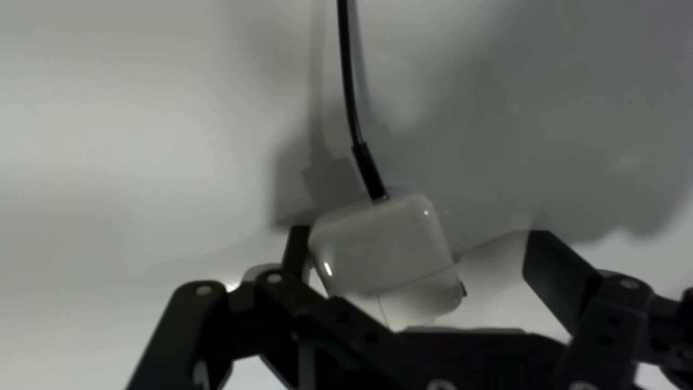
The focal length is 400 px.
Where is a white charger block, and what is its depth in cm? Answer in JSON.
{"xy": [376, 242], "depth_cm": 13.4}
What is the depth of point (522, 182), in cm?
15.8
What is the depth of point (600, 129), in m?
0.153
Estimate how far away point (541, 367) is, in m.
0.085
